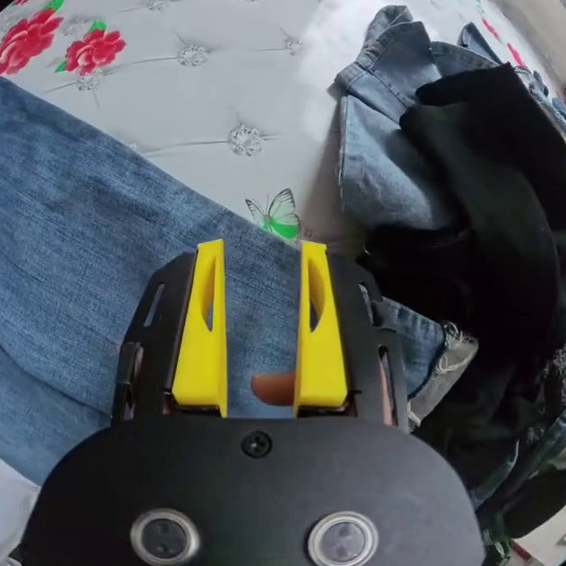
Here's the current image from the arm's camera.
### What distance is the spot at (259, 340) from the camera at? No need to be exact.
The camera is 9 in from the spot at (259, 340).

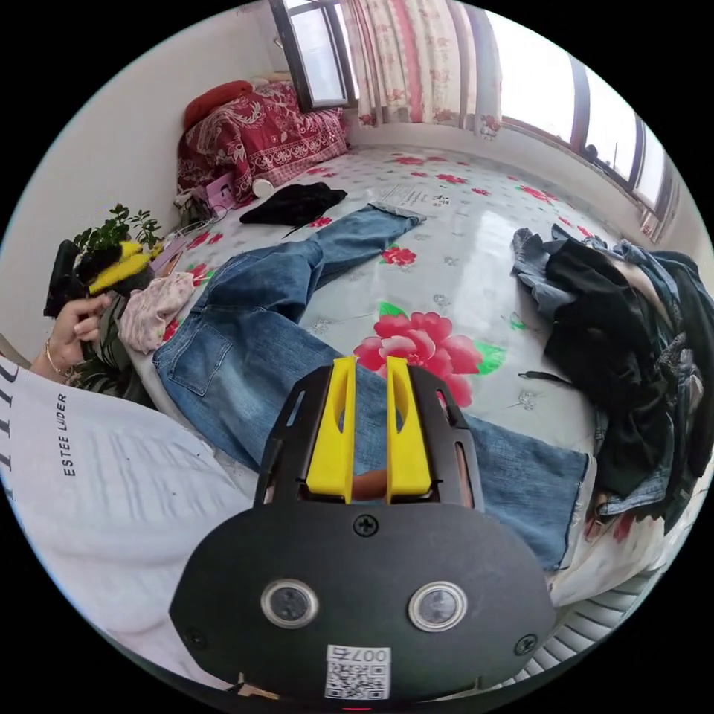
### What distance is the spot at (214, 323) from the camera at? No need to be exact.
The camera is 15 in from the spot at (214, 323).

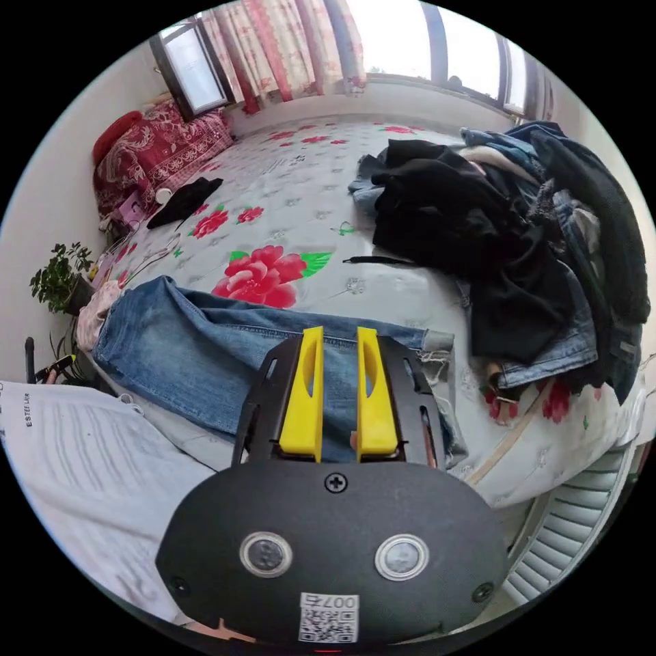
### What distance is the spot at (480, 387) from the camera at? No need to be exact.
The camera is 10 in from the spot at (480, 387).

